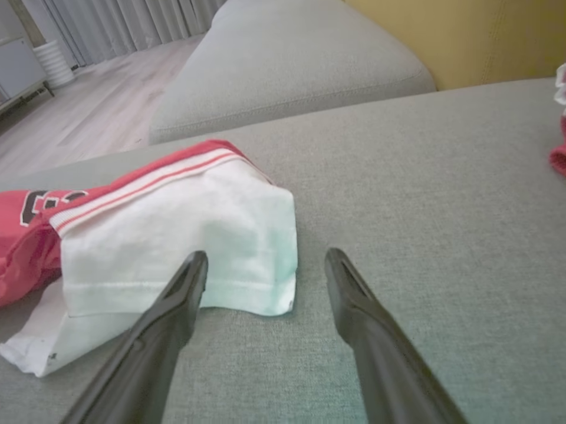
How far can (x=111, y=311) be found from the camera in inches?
5.96

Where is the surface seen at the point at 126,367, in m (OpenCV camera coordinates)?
(-0.034, 0.034, 0.058)

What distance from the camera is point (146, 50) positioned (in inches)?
124.05

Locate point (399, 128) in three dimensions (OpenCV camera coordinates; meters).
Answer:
(0.114, -0.081, 0.301)

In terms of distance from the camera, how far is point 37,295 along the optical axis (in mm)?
206

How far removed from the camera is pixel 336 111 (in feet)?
1.226

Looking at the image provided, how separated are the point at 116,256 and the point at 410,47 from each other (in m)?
0.734

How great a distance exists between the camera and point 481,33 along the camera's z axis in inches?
17.90

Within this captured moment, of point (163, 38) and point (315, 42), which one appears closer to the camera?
point (315, 42)

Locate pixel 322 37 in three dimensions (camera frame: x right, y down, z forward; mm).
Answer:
(86, -380, 669)

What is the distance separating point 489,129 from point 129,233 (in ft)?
1.012

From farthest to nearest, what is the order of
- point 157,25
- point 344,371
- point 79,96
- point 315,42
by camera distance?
point 157,25 > point 79,96 > point 315,42 > point 344,371

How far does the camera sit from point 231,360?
15.2 cm

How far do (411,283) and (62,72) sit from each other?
358.6 cm

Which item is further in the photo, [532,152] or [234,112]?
[234,112]

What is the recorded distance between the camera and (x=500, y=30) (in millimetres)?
435

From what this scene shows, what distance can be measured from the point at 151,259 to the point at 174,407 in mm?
79

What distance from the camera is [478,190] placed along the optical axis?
216 millimetres

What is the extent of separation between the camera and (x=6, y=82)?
2020 millimetres

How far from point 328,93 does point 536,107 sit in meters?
0.296

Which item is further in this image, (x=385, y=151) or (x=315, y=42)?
(x=315, y=42)

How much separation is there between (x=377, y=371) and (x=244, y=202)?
131 mm

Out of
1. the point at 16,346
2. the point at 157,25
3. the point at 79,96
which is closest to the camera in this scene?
the point at 16,346
